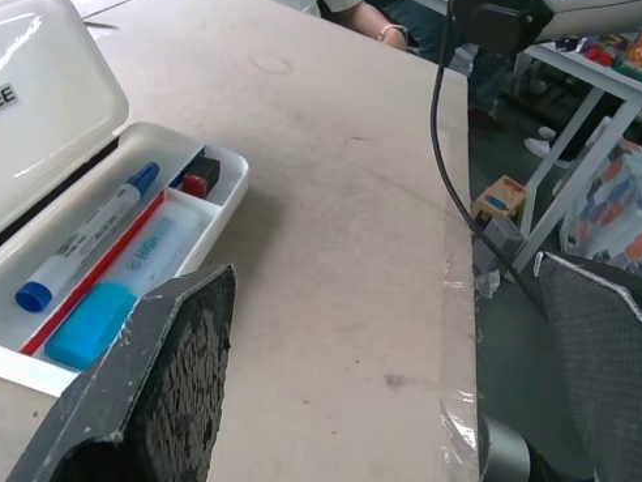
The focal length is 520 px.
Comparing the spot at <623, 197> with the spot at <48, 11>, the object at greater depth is the spot at <623, 197>.
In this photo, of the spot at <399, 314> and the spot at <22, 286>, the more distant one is the spot at <399, 314>.
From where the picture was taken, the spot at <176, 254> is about 27.4 cm away.
